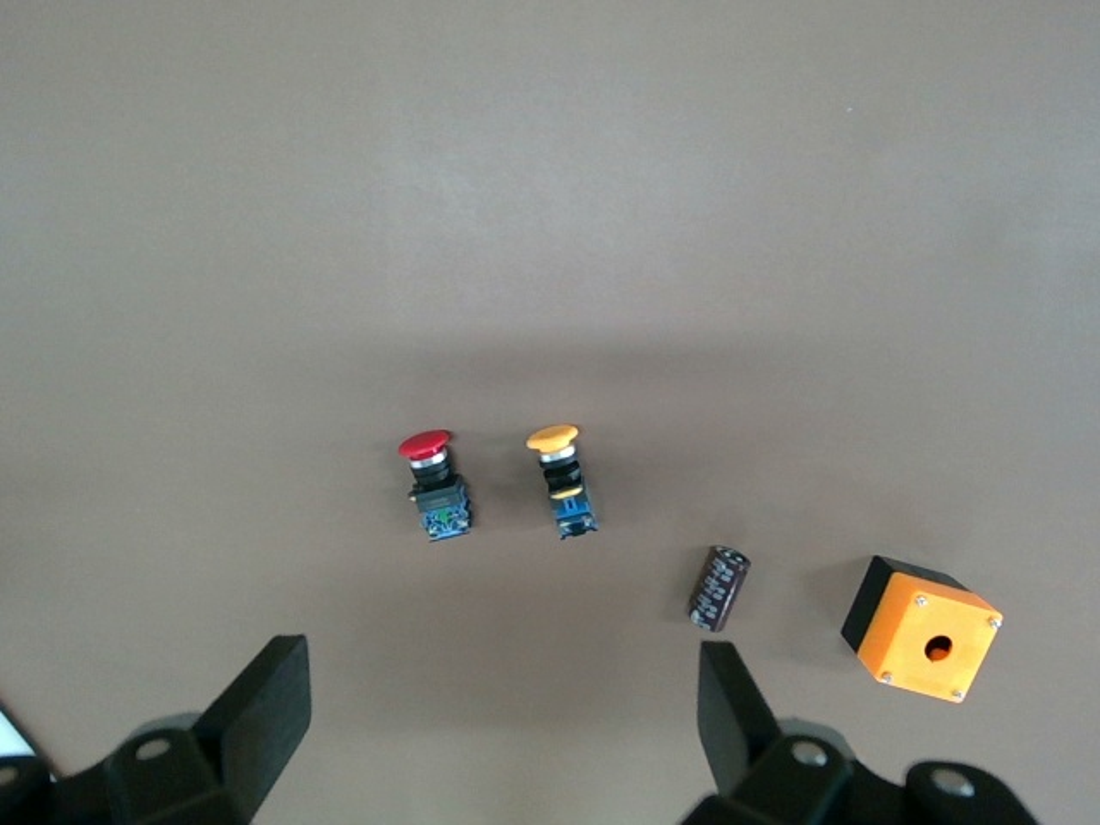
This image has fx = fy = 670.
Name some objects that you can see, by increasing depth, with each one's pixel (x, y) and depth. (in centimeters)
- yellow black box: [915, 628]; 48.3 cm
- yellow push button: [547, 440]; 48.4 cm
- red push button: [423, 446]; 48.8 cm
- black cylindrical capacitor: [724, 573]; 51.0 cm

